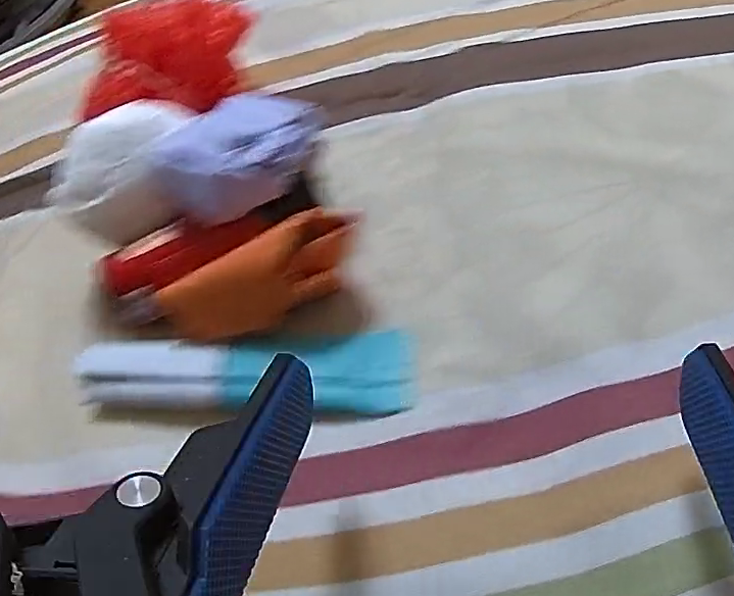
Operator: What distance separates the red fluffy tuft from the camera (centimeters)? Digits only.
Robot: 20.1
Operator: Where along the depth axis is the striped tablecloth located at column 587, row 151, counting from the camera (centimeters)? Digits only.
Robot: 18.8
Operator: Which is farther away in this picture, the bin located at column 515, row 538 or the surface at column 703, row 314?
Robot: Can't see any bin
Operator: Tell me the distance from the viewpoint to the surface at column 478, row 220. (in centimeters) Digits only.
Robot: 18.0
